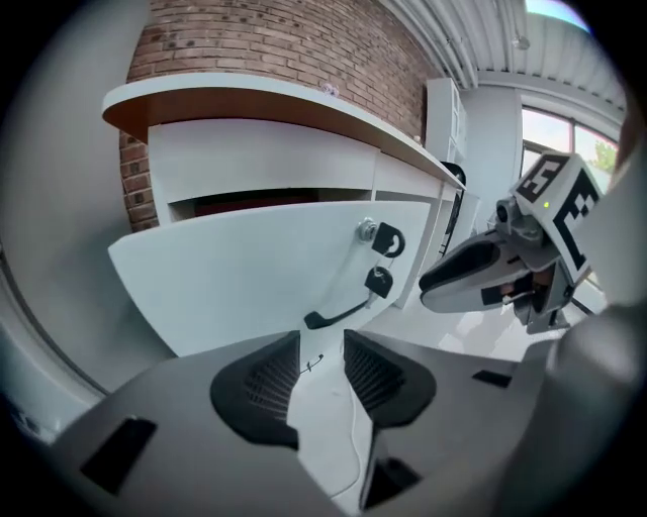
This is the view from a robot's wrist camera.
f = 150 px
The camera's distance to the spot at x=460, y=220 comes out to 41.8 in.
Of the spot at x=437, y=164 and the spot at x=356, y=144, nearest the camera position is the spot at x=356, y=144.
Seen from the camera, of the spot at x=461, y=251 and the spot at x=334, y=382 the further one is the spot at x=334, y=382.
The Euclidean distance from the spot at x=260, y=128 to the spot at x=460, y=220 measures 63.2 in.
The estimated distance from the spot at x=457, y=267 to the spot at x=437, y=164 is 11.0 in.
From the lens, the spot at x=457, y=267 is about 5.7 in away.
